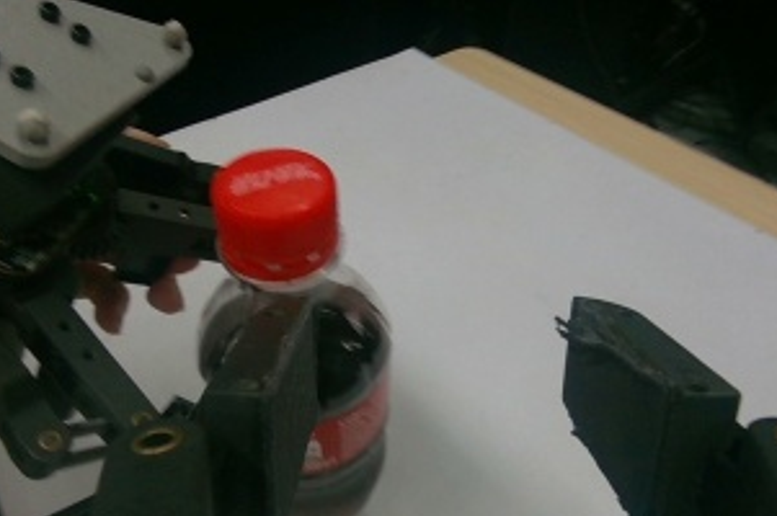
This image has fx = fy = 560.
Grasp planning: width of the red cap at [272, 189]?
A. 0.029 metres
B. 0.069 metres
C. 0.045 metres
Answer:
A
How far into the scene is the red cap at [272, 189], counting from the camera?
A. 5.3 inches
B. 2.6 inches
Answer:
A
